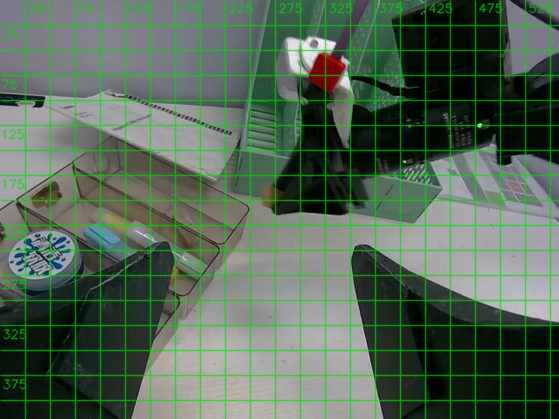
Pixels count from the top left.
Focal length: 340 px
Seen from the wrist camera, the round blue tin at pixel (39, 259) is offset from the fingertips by 22.9 centimetres left.
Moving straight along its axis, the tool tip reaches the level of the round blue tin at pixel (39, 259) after 9.6 centimetres.
